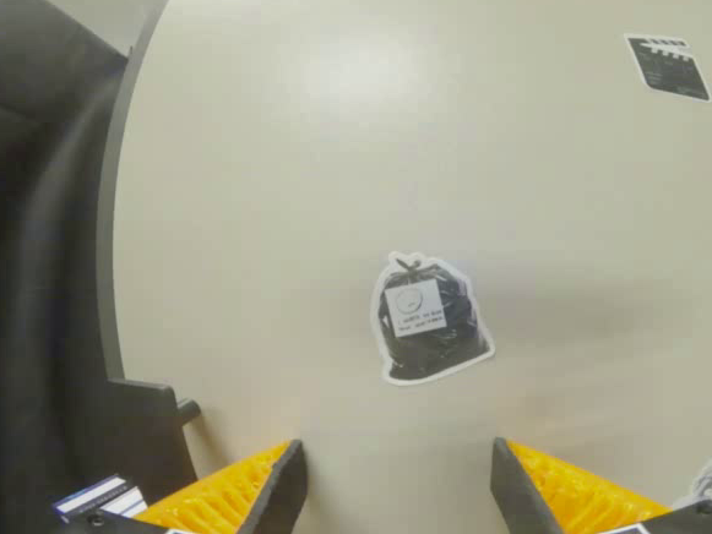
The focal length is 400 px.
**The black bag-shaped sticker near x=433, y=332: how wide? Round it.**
4cm

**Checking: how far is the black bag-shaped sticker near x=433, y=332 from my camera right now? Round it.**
15cm

